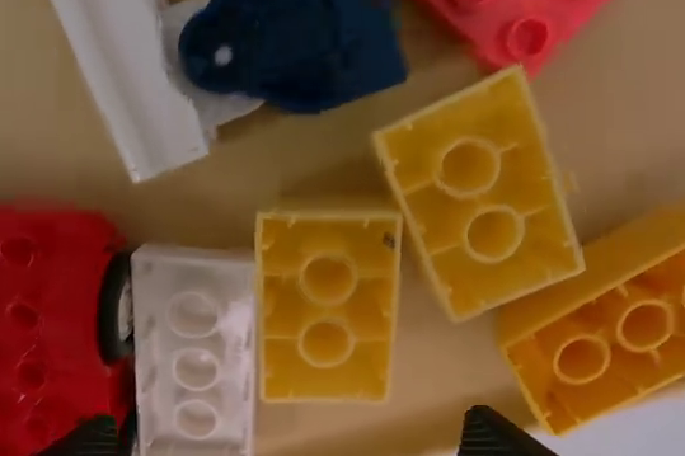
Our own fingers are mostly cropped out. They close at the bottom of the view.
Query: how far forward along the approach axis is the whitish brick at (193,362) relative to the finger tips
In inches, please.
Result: 1.4 inches
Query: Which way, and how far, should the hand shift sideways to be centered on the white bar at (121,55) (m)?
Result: left 0.029 meters
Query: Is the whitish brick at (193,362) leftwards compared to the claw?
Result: yes
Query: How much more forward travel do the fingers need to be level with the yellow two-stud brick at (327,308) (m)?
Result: 0.031 meters
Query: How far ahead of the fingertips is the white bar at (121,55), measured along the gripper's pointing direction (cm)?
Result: 2.0 centimeters
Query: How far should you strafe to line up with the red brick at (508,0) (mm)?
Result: right 46 millimeters
